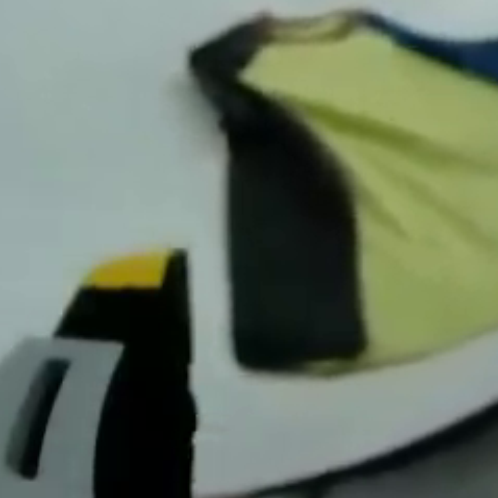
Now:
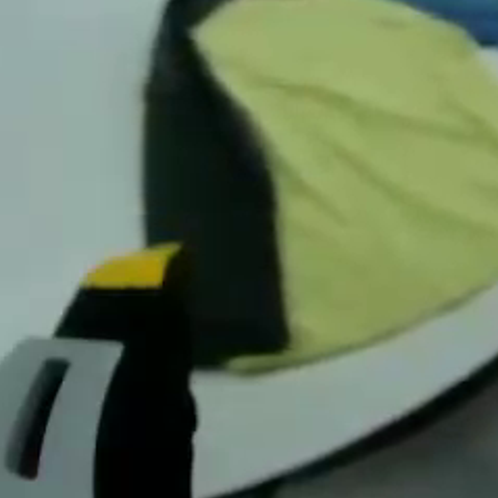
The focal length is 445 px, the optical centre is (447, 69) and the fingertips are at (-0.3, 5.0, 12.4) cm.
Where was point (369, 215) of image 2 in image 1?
[430, 237]
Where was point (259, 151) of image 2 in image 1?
[325, 174]
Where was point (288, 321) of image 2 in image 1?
[366, 330]
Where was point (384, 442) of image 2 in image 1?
[440, 445]
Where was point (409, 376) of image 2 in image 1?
[466, 384]
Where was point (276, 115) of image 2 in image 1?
[338, 144]
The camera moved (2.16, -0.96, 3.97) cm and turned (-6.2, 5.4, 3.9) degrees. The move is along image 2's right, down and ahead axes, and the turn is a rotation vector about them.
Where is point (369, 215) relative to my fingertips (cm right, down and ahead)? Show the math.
Match in image 1: (430, 237)
Lens distortion: too large to triangulate
Estimated depth ≈ 30.7 cm
Right of the camera ≈ -5.6 cm
Down from the camera ≈ 10.6 cm
From the fingertips = (right, down, depth) - fingertips = (-5.6, 10.6, 30.7) - (-0.3, 5.0, 12.4) = (-5.3, 5.6, 18.3) cm
Would the fingertips close on that exact spot? no
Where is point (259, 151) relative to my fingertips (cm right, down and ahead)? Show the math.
Match in image 1: (325, 174)
Lens distortion: too large to triangulate
Estimated depth ≈ 31.1 cm
Right of the camera ≈ -14.2 cm
Down from the camera ≈ 6.2 cm
From the fingertips = (right, down, depth) - fingertips = (-14.2, 6.2, 31.1) - (-0.3, 5.0, 12.4) = (-13.9, 1.2, 18.7) cm
Would the fingertips close on that exact spot? no
